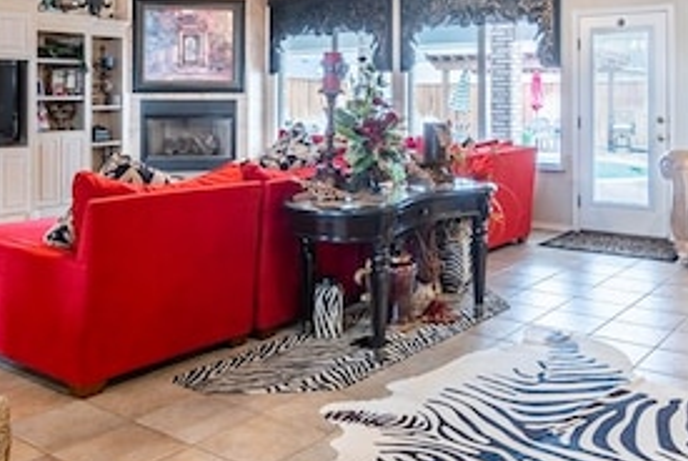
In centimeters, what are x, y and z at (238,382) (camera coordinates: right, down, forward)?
(-46, 65, 337)

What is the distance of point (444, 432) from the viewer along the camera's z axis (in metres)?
2.85

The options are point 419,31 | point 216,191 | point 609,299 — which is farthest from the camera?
point 419,31

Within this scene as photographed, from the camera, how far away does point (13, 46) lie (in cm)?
704

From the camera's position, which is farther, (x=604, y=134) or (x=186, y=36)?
(x=186, y=36)

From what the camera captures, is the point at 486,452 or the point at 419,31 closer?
the point at 486,452

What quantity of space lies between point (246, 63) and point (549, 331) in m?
5.60

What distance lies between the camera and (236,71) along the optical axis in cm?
846

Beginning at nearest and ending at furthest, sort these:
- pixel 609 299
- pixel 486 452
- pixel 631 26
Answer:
pixel 486 452 < pixel 609 299 < pixel 631 26

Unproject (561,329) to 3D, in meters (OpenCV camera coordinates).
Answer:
(1.19, 0.52, 4.02)

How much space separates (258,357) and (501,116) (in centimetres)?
444

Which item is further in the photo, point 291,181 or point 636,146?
point 636,146

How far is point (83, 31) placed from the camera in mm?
7795

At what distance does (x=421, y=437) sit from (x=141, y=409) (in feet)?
3.79

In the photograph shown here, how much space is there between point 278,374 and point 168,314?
568mm

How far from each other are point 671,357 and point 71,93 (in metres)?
6.58

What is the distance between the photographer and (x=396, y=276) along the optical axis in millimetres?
4034

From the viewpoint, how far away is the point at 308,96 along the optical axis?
876 cm

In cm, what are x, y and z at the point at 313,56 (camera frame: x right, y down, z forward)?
(-34, -210, 854)

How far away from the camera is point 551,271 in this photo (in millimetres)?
5348

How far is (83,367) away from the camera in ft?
10.4

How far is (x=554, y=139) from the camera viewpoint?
22.6ft

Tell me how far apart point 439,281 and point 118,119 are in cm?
535
